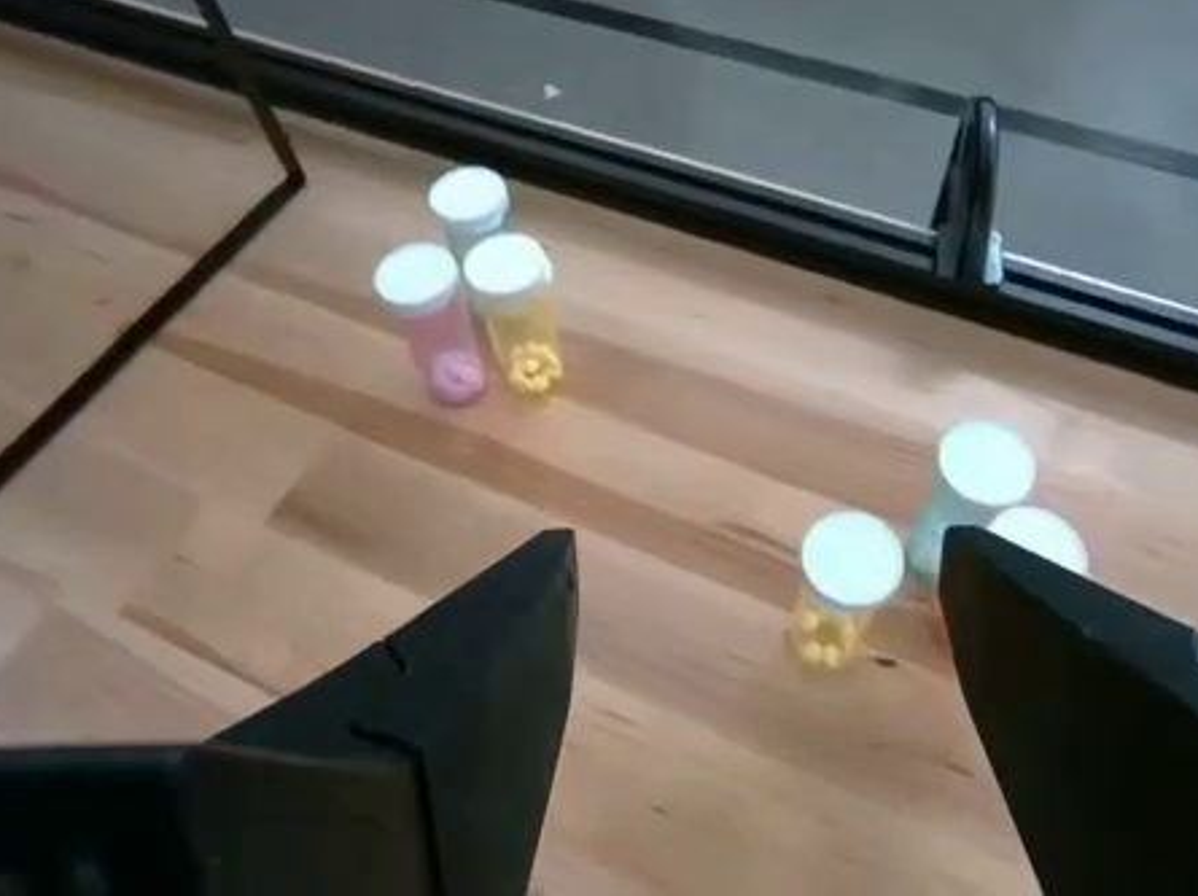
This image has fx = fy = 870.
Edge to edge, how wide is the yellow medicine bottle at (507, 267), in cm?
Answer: Looks like 2.2 cm.
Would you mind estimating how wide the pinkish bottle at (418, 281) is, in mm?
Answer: It's about 23 mm across.
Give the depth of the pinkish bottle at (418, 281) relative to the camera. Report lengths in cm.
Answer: Its depth is about 27.8 cm.
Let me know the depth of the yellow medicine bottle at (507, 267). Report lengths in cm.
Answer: That's 27.9 cm.
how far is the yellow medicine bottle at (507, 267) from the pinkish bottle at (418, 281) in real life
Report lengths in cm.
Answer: About 2.9 cm, straight-line.
